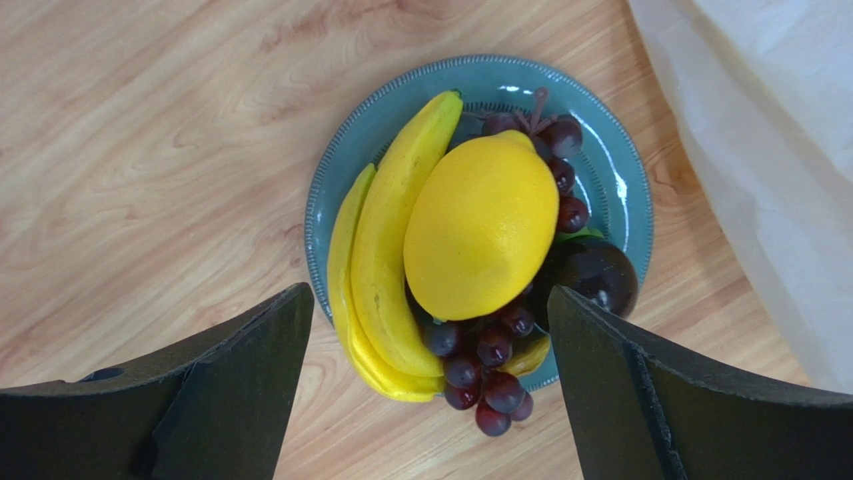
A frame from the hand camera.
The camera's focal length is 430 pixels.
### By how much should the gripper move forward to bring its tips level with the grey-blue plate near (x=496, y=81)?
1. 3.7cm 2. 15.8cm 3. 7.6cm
2

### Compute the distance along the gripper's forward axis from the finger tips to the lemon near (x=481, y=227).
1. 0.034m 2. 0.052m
1

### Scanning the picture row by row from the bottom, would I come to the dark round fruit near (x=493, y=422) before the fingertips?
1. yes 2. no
1

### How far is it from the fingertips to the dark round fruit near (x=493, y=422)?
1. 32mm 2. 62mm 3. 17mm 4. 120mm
4

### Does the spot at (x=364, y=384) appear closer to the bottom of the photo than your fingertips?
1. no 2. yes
2

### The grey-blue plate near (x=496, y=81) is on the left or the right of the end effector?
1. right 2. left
1

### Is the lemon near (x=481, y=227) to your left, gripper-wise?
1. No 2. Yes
1

